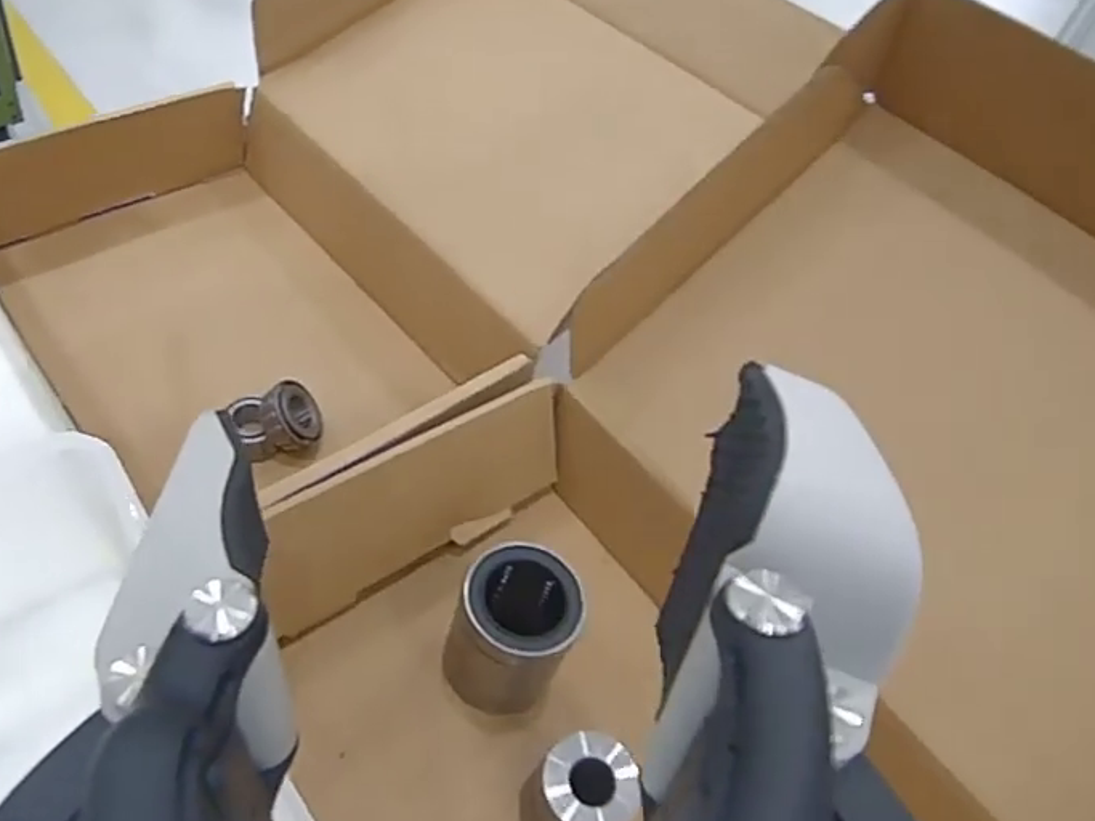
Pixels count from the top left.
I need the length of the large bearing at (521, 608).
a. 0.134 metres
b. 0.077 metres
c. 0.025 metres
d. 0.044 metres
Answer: b
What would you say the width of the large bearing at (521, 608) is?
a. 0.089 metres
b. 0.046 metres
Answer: b
